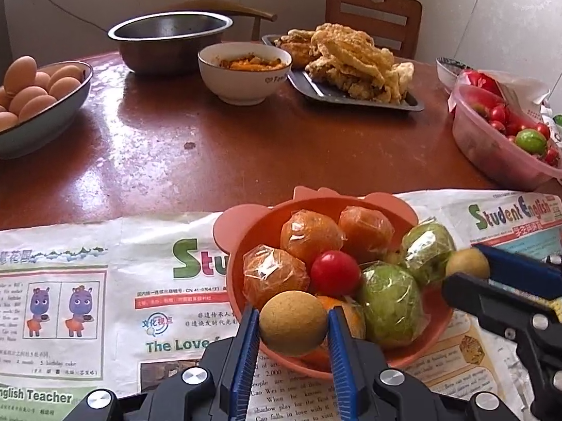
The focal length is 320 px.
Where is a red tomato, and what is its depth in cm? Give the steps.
Location: (334, 271)
Endpoints: (310, 269), (360, 278)
Size in pixels = √((360 - 310)² + (278 - 269)²) = 51 px
Actual size ≈ 3.1 cm
Depth = focal length × actual size / size in pixels = 320 × 3.1 / 51 = 19.5 cm
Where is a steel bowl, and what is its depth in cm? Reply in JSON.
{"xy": [168, 42], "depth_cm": 32.5}
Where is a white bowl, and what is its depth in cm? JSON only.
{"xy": [246, 78], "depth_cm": 31.0}
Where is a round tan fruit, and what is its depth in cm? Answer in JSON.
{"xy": [293, 333], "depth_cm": 11.1}
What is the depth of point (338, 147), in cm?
33.5
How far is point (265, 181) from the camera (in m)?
0.28
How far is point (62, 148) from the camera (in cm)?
27.0
